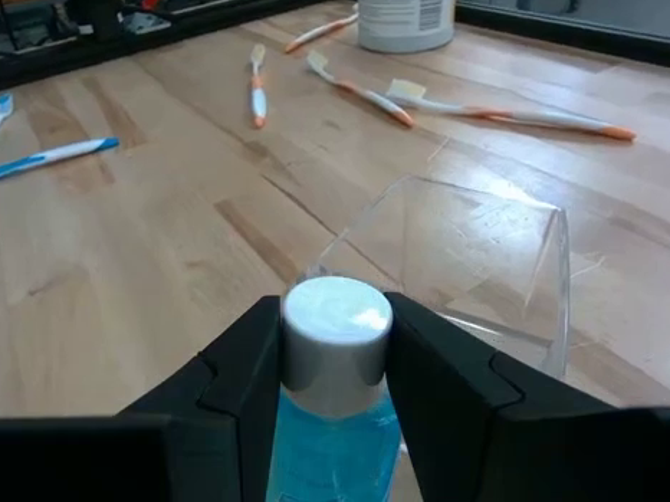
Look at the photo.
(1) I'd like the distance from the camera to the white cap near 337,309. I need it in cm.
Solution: Somewhere near 9.5 cm.
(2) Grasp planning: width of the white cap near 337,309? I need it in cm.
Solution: Probably around 2.0 cm.
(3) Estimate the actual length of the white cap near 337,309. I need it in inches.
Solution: 1.1 in end to end.
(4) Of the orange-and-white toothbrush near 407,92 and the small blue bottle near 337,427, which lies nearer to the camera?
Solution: The small blue bottle is closer to the camera.
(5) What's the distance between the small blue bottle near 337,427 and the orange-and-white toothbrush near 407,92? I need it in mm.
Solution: Around 355 mm, point to point.
